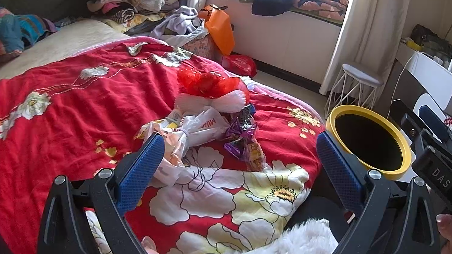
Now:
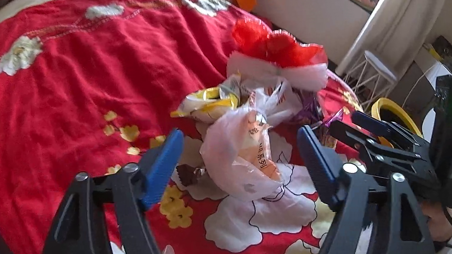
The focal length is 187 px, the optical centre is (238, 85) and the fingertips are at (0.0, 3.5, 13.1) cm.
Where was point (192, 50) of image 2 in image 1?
[153, 96]
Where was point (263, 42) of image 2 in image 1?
[196, 83]
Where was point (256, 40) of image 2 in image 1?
[190, 83]
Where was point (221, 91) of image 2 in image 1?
[165, 121]
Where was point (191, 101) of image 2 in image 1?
[143, 128]
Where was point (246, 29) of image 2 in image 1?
[182, 76]
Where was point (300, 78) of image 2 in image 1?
[222, 104]
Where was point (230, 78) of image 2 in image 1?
[173, 112]
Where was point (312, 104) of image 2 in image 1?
[236, 122]
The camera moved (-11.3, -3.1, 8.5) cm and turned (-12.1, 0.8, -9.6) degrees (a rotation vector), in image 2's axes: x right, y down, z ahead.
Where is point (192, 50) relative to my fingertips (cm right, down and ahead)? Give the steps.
In image 1: (153, 96)
Lens distortion: too large to triangulate
Depth by eye: about 28.8 cm
Right of the camera = (x - centre x) * depth / focal length = (192 - 238) * 28.8 / 187 = -7.1 cm
Down from the camera = (y - centre y) * depth / focal length = (50 - 85) * 28.8 / 187 = -5.4 cm
From the fingertips = (right, down, depth) - fingertips = (-7.1, -5.4, 28.8) - (0.0, 3.5, 13.1) = (-7.1, -8.9, 15.7) cm
Between the fingers? no
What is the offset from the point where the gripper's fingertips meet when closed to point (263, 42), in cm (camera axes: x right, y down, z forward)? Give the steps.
In image 1: (196, 83)
Lens distortion: small
Without the rotation = (196, 83) rotated by (12.1, -0.8, 9.6) degrees = (196, 35)
Disparity in x = 196 - 263 = -67 px
Pixels from centre = 196 - 238 = -42 px
Depth = (focal length * move right - pixels from centre * move ahead) / disparity = (187 * (-11.3) - (-42) * 8.5) / (-67) = (-2113.1 - (-357)) / (-67) = -1756.1 / (-67) = 26.2 cm
Right of the camera: about 3.7 cm
Down from the camera: about -6.2 cm
From the fingertips = (right, down, depth) - fingertips = (3.7, -6.2, 26.2) - (0.0, 3.5, 13.1) = (3.7, -9.7, 13.1) cm
Between the fingers? no
